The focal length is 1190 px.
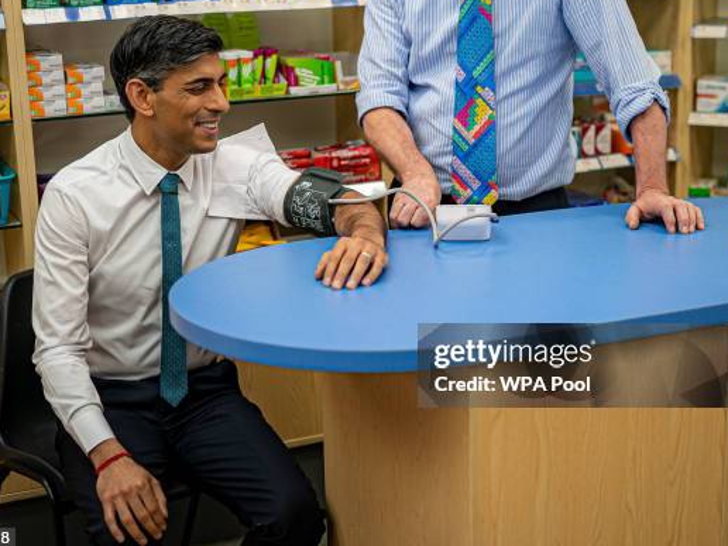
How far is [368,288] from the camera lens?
2208 mm

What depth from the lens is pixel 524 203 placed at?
3.07 meters

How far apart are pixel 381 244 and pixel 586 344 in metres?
0.53

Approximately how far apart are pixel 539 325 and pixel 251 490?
83 centimetres

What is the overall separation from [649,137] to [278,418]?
1.73 metres

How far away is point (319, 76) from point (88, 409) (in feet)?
6.76

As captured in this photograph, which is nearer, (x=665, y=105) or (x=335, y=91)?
(x=665, y=105)

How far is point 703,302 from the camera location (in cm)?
208

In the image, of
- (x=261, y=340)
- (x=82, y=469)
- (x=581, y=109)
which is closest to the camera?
(x=261, y=340)

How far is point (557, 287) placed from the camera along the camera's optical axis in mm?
2176

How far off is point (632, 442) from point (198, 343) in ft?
2.73

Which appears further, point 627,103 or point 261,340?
point 627,103

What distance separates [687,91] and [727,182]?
1.66 feet

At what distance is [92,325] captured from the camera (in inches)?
106

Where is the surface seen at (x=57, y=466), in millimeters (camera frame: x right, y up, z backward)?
(-715, -451, -2773)

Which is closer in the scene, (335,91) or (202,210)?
(202,210)

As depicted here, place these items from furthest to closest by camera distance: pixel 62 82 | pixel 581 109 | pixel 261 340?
1. pixel 581 109
2. pixel 62 82
3. pixel 261 340

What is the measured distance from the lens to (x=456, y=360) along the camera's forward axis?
6.32 feet

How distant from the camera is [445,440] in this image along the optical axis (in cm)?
212

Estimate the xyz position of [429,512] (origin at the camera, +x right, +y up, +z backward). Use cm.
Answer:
(12, -44, -221)

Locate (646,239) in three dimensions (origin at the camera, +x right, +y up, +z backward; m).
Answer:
(0.60, 0.07, -2.54)

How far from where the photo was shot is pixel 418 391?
212 centimetres

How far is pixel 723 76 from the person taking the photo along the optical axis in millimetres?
5096
